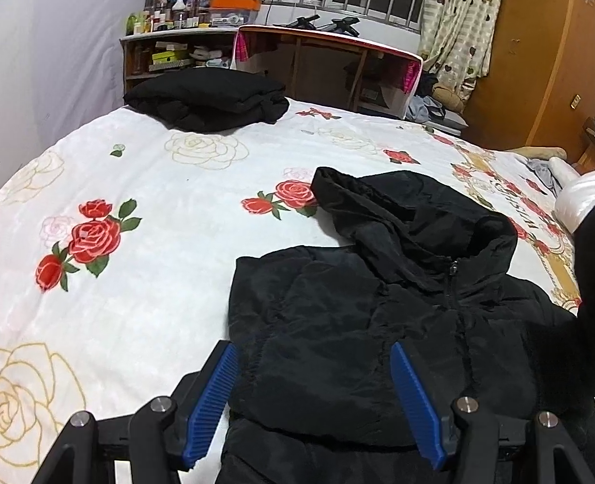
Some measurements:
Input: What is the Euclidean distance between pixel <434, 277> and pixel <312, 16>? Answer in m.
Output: 1.77
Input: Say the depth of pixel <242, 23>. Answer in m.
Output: 1.40
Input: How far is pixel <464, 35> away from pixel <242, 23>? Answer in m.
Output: 1.35
